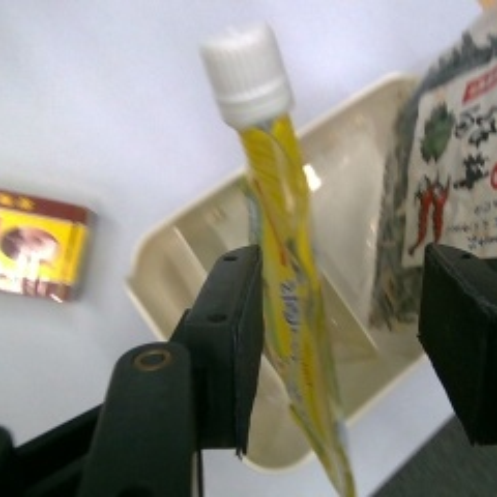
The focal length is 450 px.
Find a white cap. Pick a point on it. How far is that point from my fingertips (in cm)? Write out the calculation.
Where the fingertips would meet: pixel (339, 275), depth ≈ 11.2 cm
White cap: pixel (241, 59), depth ≈ 11.2 cm
Ahead = object depth - fingertip depth = 11.2 - 11.2 = 0.0 cm
Right of the fingertips ≈ -2.5 cm
Down from the fingertips ≈ -5.4 cm
Distance = sqrt(ahead^2 + right^2 + down^2) = sqrt(0.0^2 + (-2.5)^2 + (-5.4)^2) = 6.0 cm
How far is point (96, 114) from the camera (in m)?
0.30
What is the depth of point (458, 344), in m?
0.08
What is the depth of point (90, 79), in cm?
30.3
